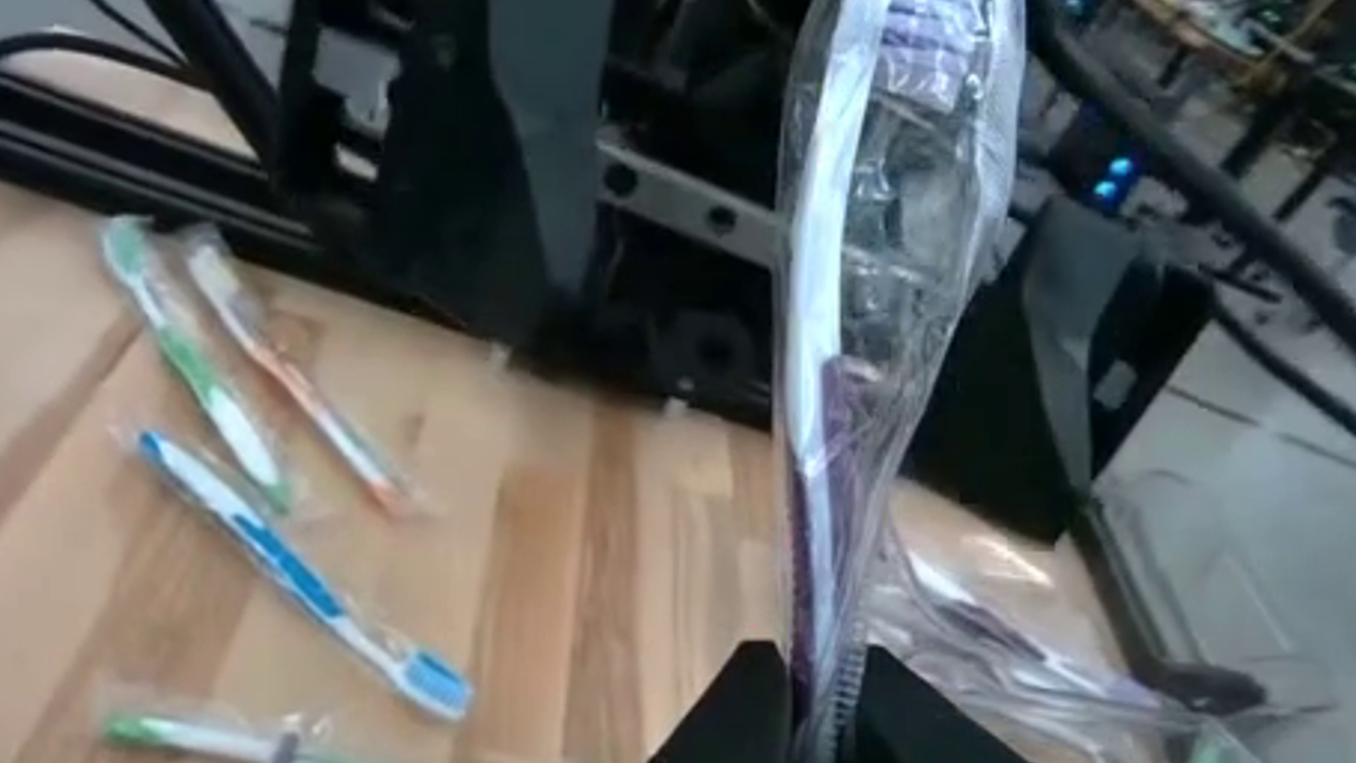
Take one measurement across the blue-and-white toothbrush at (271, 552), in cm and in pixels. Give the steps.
Actual size ≈ 18.0 cm
Edge pixels: (138, 442), (464, 711)
Apparent size = √((464 - 138)² + (711 - 442)²) = 423 px
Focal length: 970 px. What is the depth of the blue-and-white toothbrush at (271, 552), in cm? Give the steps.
Depth = focal length × actual size / apparent size = 970 × 18.0 / 423 = 41.3 cm
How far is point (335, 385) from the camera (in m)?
0.483
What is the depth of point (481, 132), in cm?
15.1
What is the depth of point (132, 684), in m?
0.336
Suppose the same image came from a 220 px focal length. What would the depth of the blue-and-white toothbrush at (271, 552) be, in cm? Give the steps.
Depth = focal length × actual size / apparent size = 220 × 18.0 / 423 = 9.4 cm
